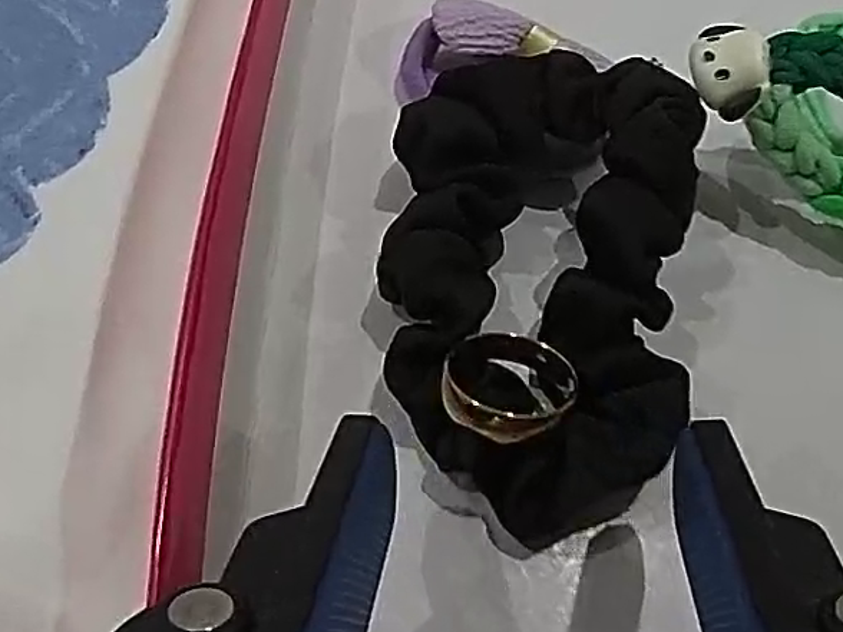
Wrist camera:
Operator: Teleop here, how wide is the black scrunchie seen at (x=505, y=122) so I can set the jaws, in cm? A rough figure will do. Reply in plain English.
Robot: Roughly 5cm.
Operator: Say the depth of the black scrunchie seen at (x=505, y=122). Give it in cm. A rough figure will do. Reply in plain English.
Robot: It's roughly 16cm from the lens.
